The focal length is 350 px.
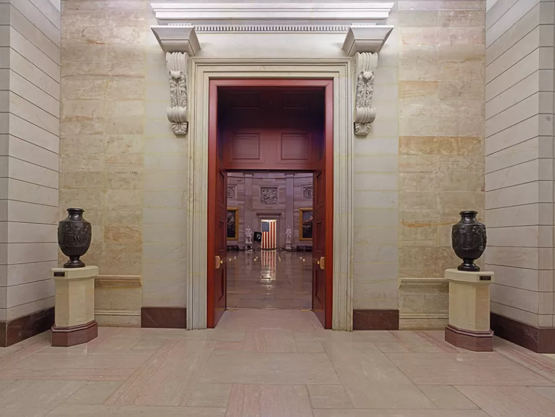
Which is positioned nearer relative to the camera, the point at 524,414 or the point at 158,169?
the point at 524,414

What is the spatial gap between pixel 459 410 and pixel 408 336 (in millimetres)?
1822

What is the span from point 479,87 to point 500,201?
157cm

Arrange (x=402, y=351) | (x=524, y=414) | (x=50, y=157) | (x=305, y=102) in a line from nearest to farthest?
(x=524, y=414) → (x=402, y=351) → (x=50, y=157) → (x=305, y=102)

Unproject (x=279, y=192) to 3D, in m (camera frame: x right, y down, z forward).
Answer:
(0.12, -1.11, 23.35)

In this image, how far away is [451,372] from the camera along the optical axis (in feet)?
10.4

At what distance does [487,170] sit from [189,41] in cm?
422

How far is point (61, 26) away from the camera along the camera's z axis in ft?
15.6

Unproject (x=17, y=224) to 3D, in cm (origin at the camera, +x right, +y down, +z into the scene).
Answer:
(-300, 18, 403)

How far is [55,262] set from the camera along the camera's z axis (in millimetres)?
4662

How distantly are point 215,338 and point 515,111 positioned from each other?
4.52 metres

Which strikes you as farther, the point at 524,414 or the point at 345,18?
the point at 345,18

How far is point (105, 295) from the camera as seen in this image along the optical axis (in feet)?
15.3

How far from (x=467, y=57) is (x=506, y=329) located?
3.53 metres

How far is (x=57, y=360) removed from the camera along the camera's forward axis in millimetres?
3419

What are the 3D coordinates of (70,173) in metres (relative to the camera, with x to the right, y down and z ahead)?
(-2.81, -0.47, 4.73)

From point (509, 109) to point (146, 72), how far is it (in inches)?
185

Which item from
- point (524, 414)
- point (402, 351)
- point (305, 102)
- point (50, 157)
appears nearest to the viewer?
point (524, 414)

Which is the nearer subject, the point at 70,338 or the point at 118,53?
the point at 70,338

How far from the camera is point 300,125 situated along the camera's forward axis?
5735 millimetres

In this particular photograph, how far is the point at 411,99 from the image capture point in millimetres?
4683

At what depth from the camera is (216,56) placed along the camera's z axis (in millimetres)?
4681

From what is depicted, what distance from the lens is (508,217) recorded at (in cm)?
421
